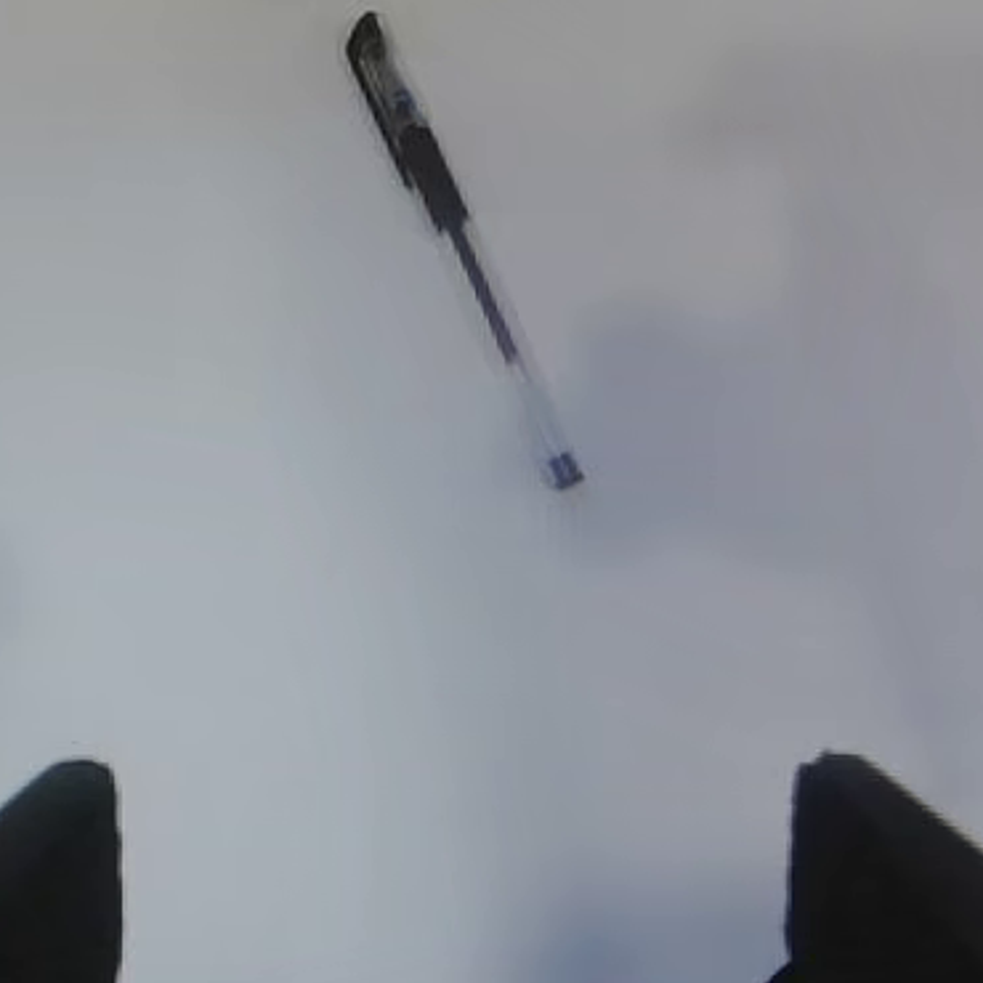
From the jaws, how far left or right is the pen located at (413,144)? No need to be exact. 0.01 metres to the left
